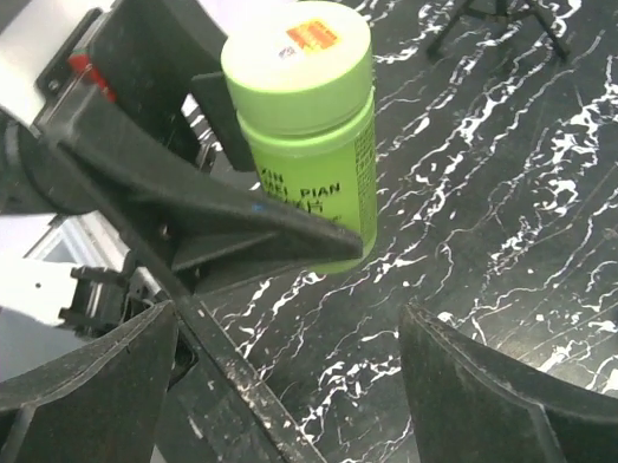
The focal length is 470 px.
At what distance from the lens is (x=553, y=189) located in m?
0.51

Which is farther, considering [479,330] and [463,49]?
[463,49]

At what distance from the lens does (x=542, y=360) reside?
0.44 metres

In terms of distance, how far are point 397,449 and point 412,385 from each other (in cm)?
37.2

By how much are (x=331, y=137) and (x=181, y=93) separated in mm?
90

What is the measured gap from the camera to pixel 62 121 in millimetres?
134

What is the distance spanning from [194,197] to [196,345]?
1.537ft

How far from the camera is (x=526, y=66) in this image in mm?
579

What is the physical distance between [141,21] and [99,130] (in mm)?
68

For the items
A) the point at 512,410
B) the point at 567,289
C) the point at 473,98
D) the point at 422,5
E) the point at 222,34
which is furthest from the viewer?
the point at 422,5

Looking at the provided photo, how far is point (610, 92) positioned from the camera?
20.75 inches

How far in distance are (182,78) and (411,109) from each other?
0.46 metres

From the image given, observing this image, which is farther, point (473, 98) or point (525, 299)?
point (473, 98)

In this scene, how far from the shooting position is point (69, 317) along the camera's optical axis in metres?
0.48

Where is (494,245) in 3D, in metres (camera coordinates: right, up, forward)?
(0.198, -0.015, 0.503)

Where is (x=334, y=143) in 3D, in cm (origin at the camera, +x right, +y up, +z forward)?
(0.9, 3.0, 15.9)

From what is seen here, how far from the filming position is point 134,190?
16.4 centimetres

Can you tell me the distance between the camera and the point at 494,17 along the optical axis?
603 millimetres

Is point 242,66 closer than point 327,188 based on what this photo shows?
Yes

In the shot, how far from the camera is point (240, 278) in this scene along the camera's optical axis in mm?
202

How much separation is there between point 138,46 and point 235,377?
45.0 centimetres

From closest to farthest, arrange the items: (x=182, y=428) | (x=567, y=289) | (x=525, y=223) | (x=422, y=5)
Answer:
(x=567, y=289)
(x=525, y=223)
(x=182, y=428)
(x=422, y=5)

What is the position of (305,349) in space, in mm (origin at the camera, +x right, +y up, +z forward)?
(-5, -136, 532)
